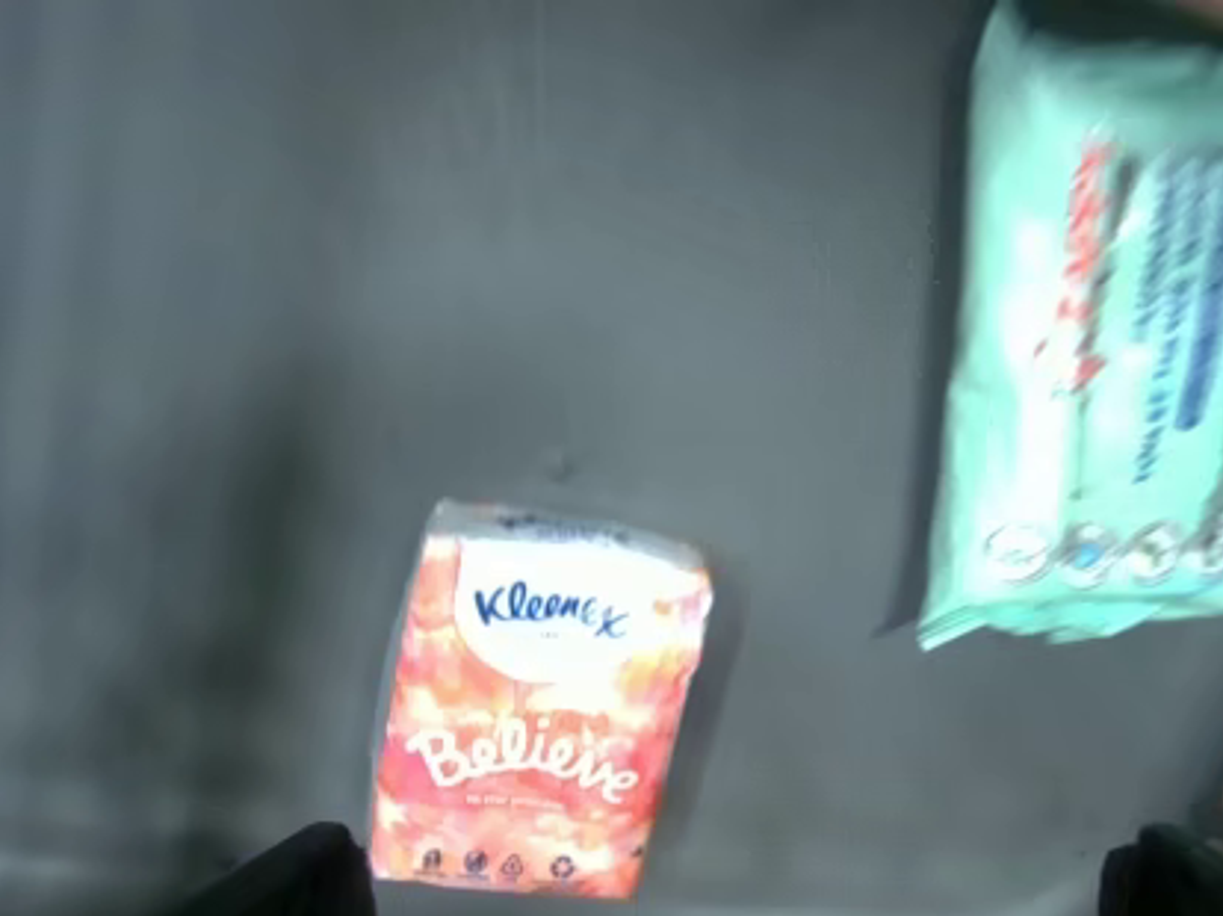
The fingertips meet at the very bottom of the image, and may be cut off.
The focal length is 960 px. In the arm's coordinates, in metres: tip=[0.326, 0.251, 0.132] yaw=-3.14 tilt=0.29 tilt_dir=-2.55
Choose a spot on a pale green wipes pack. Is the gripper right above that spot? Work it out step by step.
Pale green wipes pack: pixel (1153, 166)
Spot straight below the gripper: (629, 568)
Offset right in the picture ≈ 0.096 m
Offset up in the picture ≈ 0.074 m
Picture right, in the arm's axes = (cos(yaw), sin(yaw)) = (cos(-3.14), sin(-3.14)) = (-1.000, -0.002)
Picture up, in the arm's axes = (-sin(yaw), cos(yaw)) = (0.002, -1.000)
Move = offset right × picture right + offset up × picture up = 0.096 × (-1.000, -0.002) + 0.074 × (0.002, -1.000) = (-0.096, -0.074) m
Target = tip + move = (0.326, 0.251) + (-0.096, -0.074) = (0.230, 0.177) m
Length of the move = √((-0.096)² + (-0.074)²) = 0.121 m
Lined up (within 0.02 m)? 0.121 ≥ 0.02, so no
